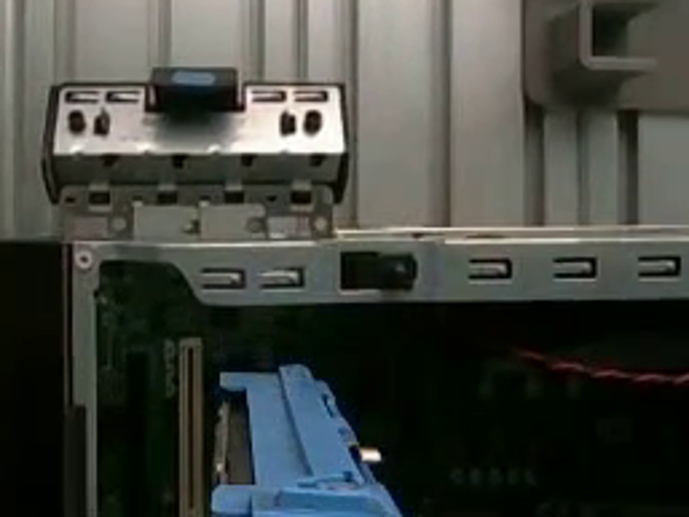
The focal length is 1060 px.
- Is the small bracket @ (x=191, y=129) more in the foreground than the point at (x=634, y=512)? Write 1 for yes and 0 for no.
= 1
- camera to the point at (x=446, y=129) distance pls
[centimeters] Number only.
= 45.3
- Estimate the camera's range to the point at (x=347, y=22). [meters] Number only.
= 0.448
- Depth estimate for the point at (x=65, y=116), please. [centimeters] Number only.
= 30.9
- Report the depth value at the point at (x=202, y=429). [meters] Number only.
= 0.415
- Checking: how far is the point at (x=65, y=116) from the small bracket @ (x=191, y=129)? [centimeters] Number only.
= 3.8
